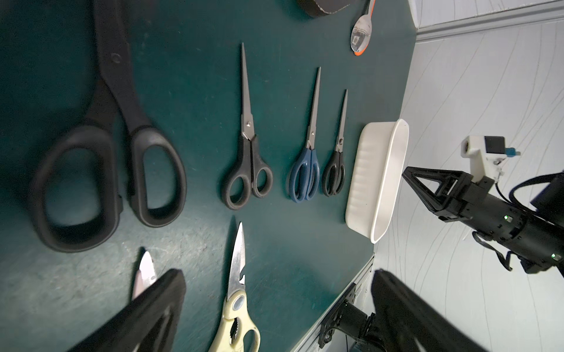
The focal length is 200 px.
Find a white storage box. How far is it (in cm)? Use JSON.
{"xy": [382, 143], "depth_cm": 37.0}
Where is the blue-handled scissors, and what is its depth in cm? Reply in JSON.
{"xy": [304, 174], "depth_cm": 26.6}
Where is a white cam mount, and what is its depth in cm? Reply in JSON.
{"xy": [484, 149], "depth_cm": 31.7}
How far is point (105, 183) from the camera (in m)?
0.11
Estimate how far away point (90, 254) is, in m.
0.12
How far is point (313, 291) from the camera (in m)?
0.38
